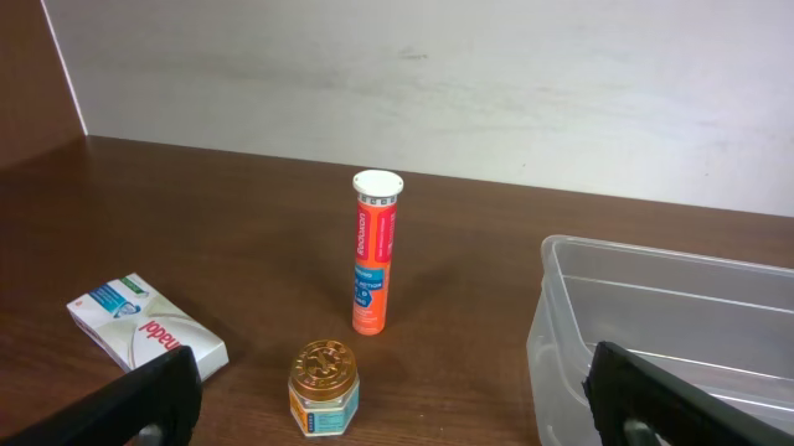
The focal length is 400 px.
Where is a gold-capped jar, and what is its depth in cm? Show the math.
Pixel: (324, 373)
Opposite edges: (288, 387), (357, 387)
Size in the image = 357 − 288 = 69 px
Real size ≈ 4.2 cm
Distance from the camera = focal length × real size / size in the image = 400 × 4.2 / 69 = 24.3 cm
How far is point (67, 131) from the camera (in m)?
0.629
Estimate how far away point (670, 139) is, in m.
0.572
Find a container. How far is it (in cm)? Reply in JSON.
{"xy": [376, 183], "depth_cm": 27.7}
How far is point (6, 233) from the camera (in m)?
0.414
